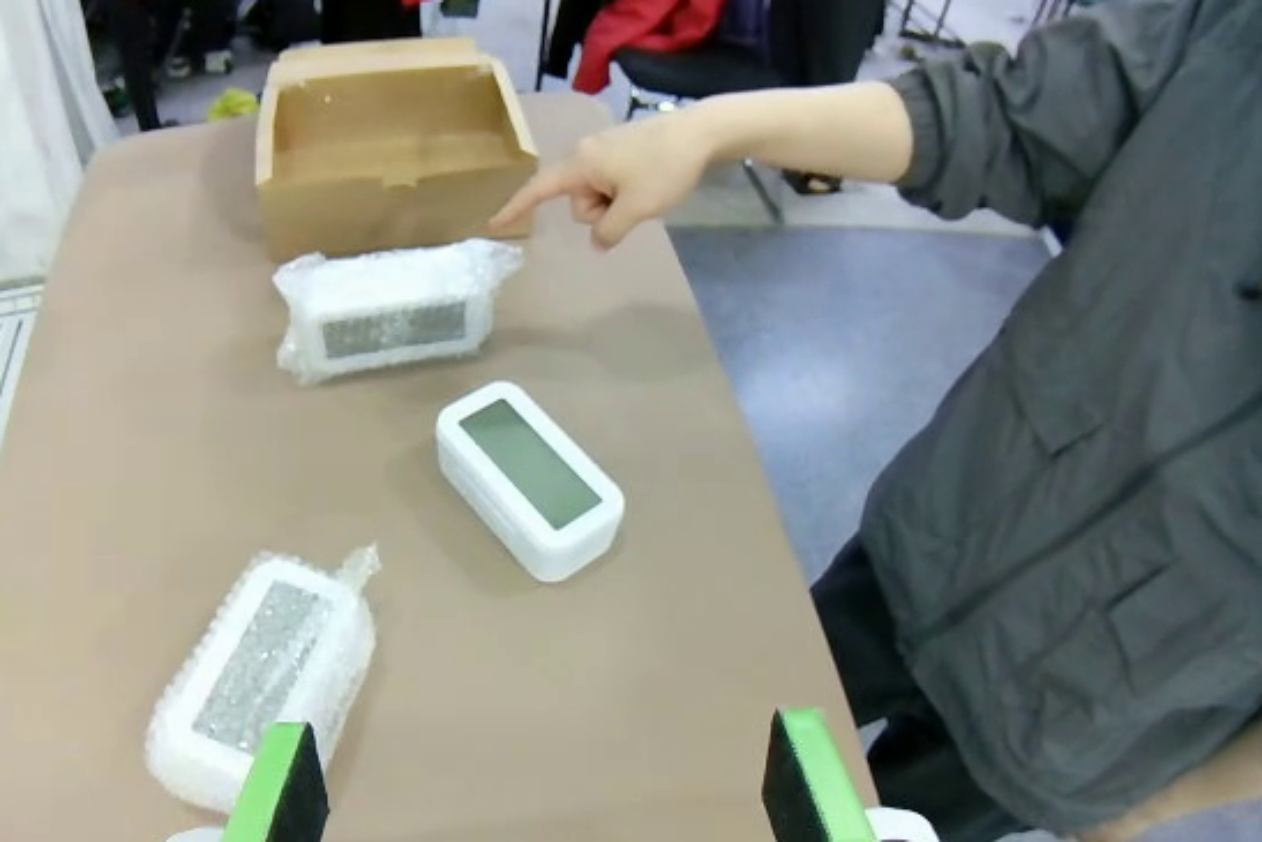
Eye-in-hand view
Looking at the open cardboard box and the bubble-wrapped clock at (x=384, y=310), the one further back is the open cardboard box.
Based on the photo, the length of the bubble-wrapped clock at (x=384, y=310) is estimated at 15.3 cm.
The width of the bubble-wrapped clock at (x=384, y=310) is 8.9 cm.
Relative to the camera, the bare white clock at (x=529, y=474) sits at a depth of 54.8 cm.
